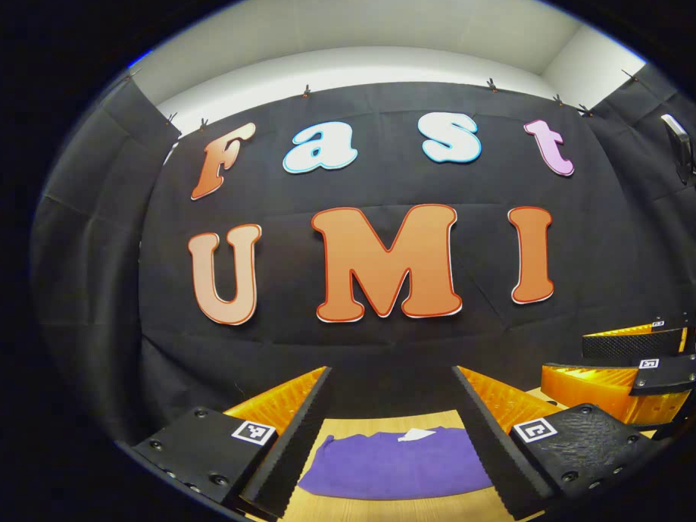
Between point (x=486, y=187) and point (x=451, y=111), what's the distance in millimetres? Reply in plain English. ~365 mm
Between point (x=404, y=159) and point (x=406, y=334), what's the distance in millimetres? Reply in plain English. ~561 mm
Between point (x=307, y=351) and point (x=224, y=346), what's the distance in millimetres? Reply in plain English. ~296 mm
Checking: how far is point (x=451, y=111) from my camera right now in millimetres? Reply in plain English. I'd estimate 641 mm.
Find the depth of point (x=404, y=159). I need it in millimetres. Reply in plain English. It's roughly 641 mm from the lens.
